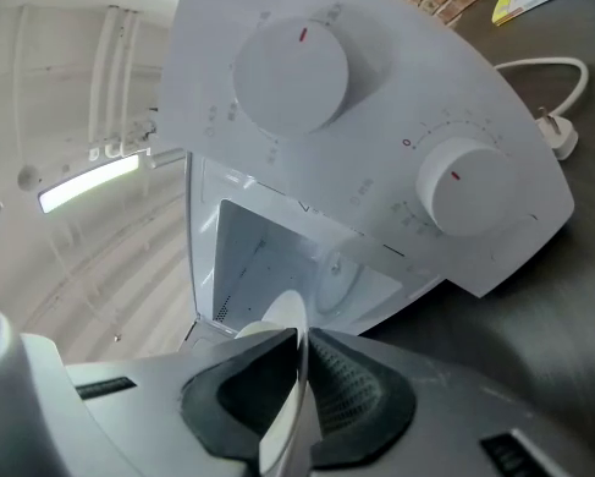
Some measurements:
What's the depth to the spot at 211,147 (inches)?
3.4 inches
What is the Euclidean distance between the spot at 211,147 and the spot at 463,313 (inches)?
8.6 inches
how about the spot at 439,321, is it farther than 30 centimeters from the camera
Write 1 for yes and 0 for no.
0
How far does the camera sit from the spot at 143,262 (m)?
3.355 meters
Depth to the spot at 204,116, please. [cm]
7.2 centimeters
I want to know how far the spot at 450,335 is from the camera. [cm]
12.0 centimeters
